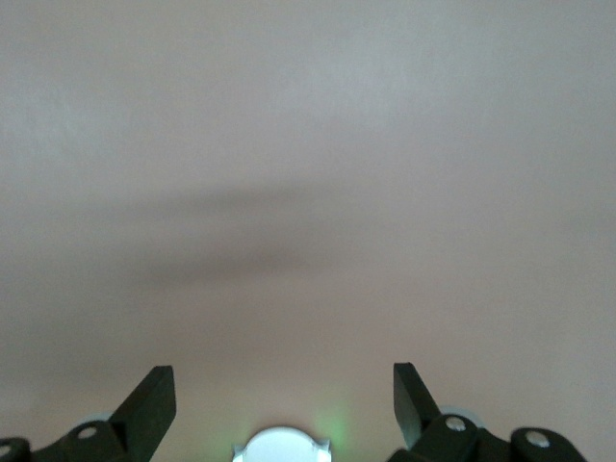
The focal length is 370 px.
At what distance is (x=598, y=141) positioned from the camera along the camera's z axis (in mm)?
544

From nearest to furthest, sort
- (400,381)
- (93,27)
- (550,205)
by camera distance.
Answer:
(400,381), (93,27), (550,205)

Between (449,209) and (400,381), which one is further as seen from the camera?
(449,209)

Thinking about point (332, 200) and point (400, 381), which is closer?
point (400, 381)

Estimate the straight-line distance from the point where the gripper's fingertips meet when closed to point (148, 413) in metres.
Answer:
0.059

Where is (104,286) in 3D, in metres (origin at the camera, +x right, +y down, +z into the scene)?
(-0.340, 0.089, 0.611)

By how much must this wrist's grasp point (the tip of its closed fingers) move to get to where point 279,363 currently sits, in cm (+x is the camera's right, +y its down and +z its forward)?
(-4.3, 16.8, 48.5)

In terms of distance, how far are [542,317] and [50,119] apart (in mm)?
834

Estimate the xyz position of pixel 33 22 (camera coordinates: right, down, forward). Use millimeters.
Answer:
(-379, -287, 506)

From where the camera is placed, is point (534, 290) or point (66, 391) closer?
point (534, 290)

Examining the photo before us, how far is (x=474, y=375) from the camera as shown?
0.653 m

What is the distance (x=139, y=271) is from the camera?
60.4 cm

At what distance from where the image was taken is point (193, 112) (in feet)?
1.760

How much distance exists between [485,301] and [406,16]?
452 millimetres

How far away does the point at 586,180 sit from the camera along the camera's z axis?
55.9cm

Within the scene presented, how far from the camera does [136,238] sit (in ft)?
1.932

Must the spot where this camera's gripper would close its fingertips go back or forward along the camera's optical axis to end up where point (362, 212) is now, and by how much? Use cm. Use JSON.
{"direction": "forward", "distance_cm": 41.1}

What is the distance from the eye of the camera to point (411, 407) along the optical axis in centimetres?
12.2

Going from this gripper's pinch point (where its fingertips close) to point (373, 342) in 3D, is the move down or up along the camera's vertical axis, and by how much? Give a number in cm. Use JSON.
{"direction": "down", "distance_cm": 12.8}

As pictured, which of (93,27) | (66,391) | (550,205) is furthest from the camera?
(66,391)

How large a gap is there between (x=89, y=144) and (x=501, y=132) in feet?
2.001

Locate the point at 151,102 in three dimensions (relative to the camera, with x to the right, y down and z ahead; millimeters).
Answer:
(-229, -187, 533)

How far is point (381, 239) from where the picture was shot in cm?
58.7

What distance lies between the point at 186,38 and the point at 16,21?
9.06 inches

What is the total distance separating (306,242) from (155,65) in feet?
1.097

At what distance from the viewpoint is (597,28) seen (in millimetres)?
503

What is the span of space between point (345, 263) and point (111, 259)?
0.378 metres
